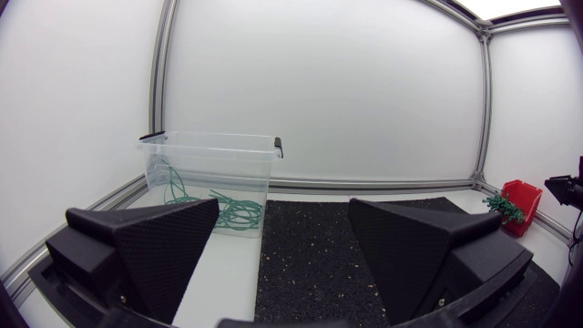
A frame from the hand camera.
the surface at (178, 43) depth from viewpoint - 557mm
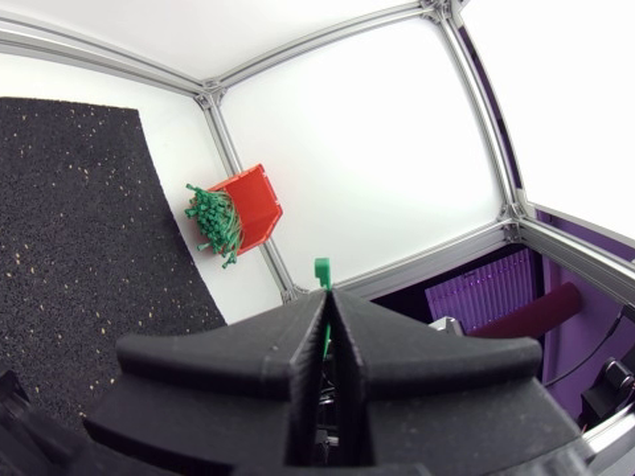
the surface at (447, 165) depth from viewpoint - 800mm
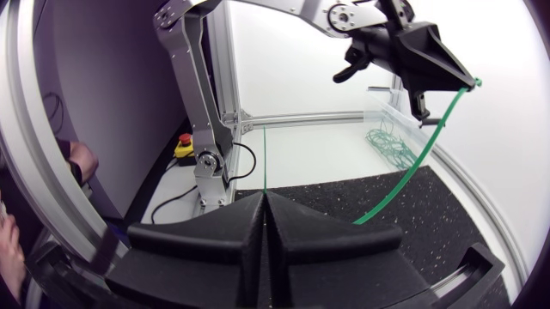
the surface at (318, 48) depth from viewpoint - 649mm
